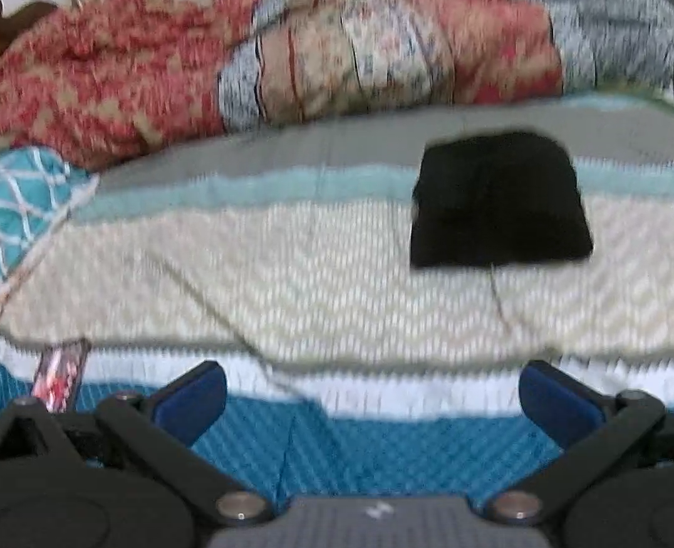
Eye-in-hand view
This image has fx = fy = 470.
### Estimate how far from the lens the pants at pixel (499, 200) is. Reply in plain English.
As far as I can tell, the pants at pixel (499, 200) are 0.456 m from the camera.

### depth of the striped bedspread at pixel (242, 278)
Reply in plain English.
The striped bedspread at pixel (242, 278) appears at a camera distance of 0.511 m.

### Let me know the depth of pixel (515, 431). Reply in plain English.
Pixel (515, 431) appears at a camera distance of 0.323 m.

